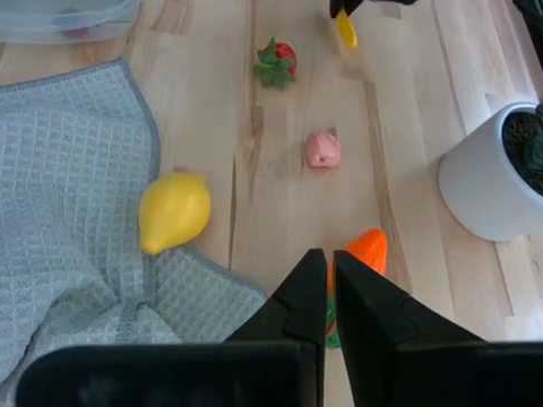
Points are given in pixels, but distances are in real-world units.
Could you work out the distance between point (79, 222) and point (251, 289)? 11.4 centimeters
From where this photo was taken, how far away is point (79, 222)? 23.6 centimeters
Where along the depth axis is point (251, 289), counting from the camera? 24.5 centimeters
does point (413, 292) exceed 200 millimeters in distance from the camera Yes
